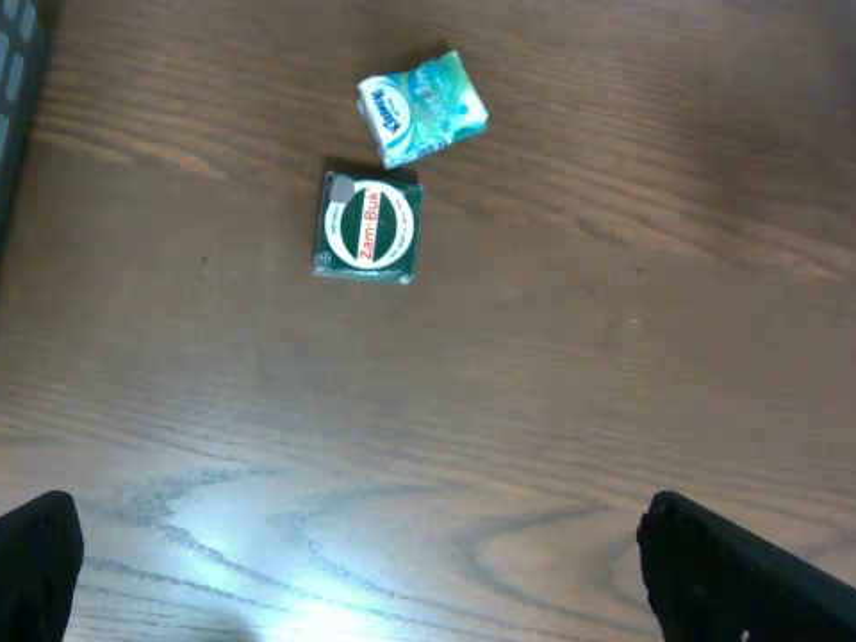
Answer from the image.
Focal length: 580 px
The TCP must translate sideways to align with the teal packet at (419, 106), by 4 cm right.
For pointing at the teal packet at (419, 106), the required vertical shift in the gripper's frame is up.
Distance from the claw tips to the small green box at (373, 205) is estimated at 29 cm.
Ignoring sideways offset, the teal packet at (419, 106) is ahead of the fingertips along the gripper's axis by 31 cm.
